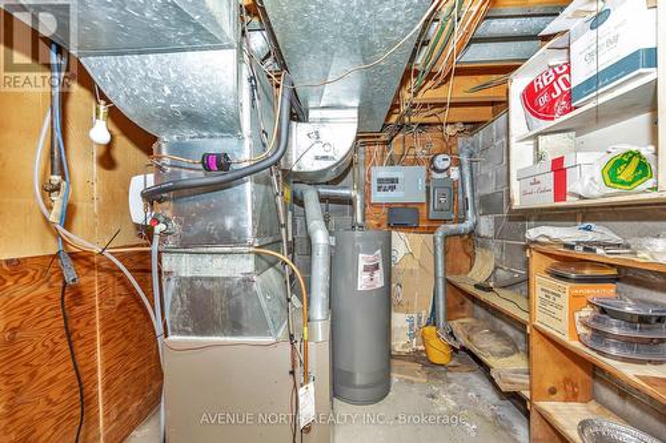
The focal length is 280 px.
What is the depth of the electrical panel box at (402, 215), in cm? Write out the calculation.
Endpoints: (386, 216), (419, 216)
Physical span ~ 31.8 cm
Apparent span = 419 - 386 = 33 px
Distance from the camera = focal length * physical span / apparent span = 280 * 31.8 / 33 = 269.8 cm
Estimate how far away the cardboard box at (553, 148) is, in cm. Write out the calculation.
Endpoints: (535, 149), (575, 142)
Physical span ~ 21.1 cm
Apparent span = sqrt((575 - 535)**2 + (149 - 142)**2) = 41 px
Distance from the camera = focal length * physical span / apparent span = 280 * 21.1 / 41 = 144.1 cm
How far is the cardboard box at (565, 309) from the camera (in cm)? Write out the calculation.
Endpoints: (533, 294), (614, 294)
Physical span ~ 35.8 cm
Apparent span = 614 - 533 = 81 px
Distance from the camera = focal length * physical span / apparent span = 280 * 35.8 / 81 = 123.8 cm
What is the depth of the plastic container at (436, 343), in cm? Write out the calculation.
Endpoints: (433, 325), (441, 365)
Physical span ~ 34.9 cm
Apparent span = sqrt((441 - 433)**2 + (365 - 325)**2) = 41 px
Distance from the camera = focal length * physical span / apparent span = 280 * 34.9 / 41 = 238.3 cm
